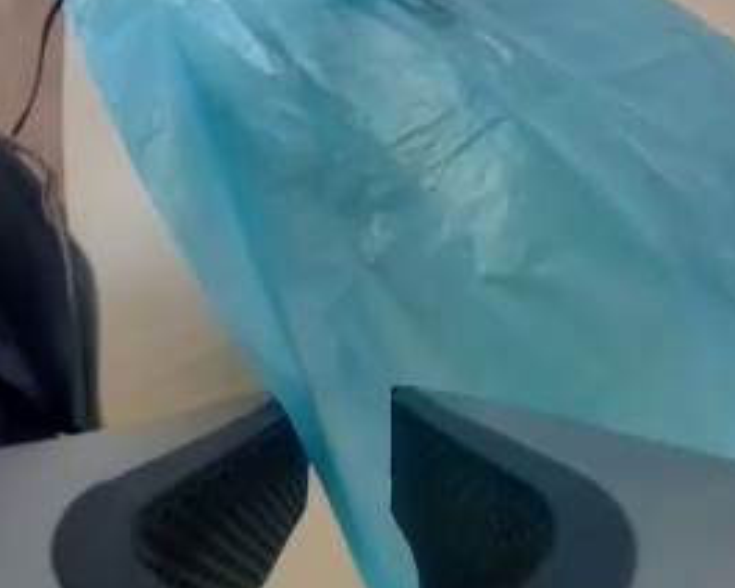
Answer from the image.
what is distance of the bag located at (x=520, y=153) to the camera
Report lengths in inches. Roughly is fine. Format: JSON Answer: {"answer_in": 8}
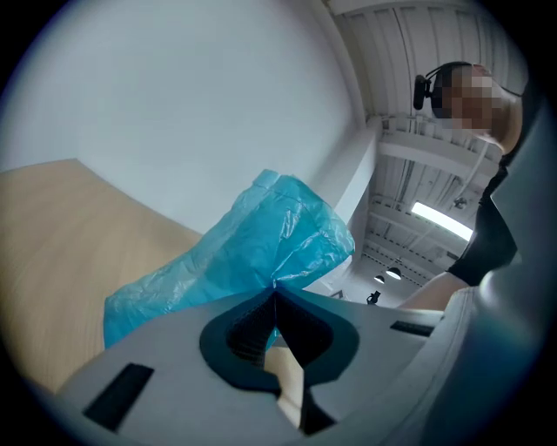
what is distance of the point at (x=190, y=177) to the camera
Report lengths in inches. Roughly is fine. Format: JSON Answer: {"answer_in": 21}
